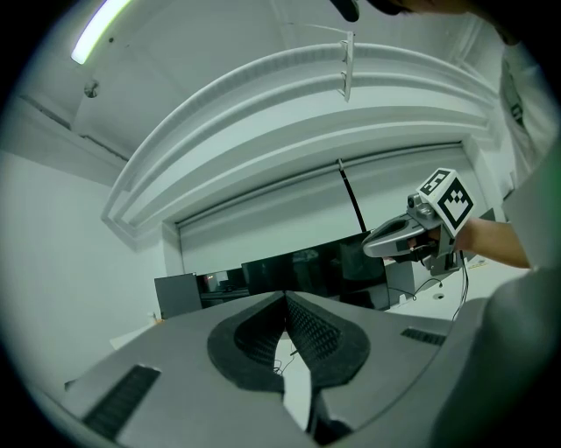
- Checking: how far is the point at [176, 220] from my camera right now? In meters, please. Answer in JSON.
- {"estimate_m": 1.215}
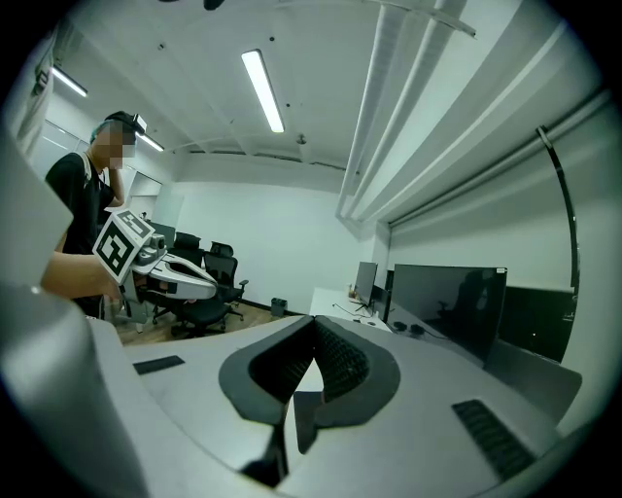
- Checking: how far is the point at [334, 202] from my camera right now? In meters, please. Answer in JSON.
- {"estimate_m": 2.822}
